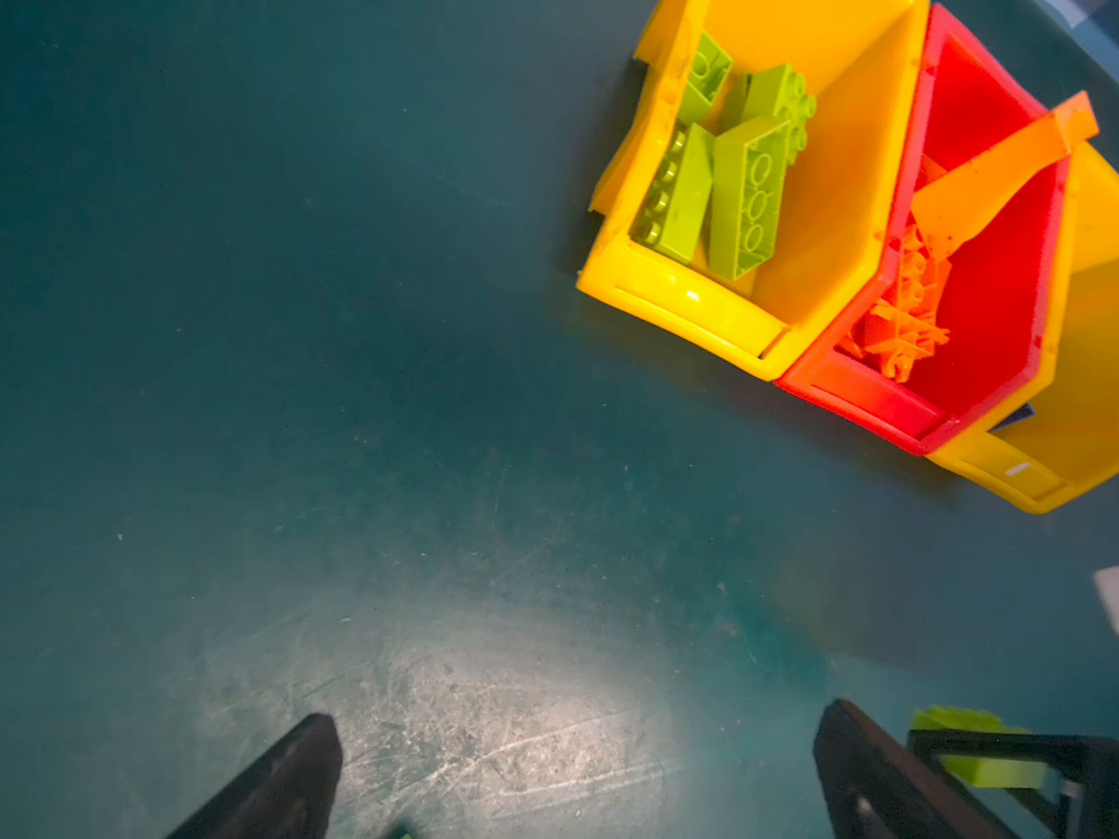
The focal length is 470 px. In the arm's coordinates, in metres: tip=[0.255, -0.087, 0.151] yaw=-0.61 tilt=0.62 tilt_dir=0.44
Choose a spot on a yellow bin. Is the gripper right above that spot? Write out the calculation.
Yellow bin: pixel (852, 45)
Going straight down, the gripper lands at: (468, 580)
Offset right in the image ≈ 0.186 m
Offset up in the image ≈ 0.259 m
Image right, in the arm's axes = (cos(yaw), sin(yaw)) = (cos(-0.61), sin(-0.61)) = (0.820, -0.573)
Image up, in the arm's axes = (-sin(yaw), cos(yaw)) = (0.573, 0.820)
Move = offset right * image right + offset up * image up = 0.186 * (0.820, -0.573) + 0.259 * (0.573, 0.820) = (0.301, 0.106) m
Goal = tip + move = (0.255, -0.087) + (0.301, 0.106) = (0.556, 0.019) m
Length of the move = sqrt(0.301^2 + 0.106^2) = 0.319 m
Lined up (within 0.02 m)? 0.319 >= 0.02, so no
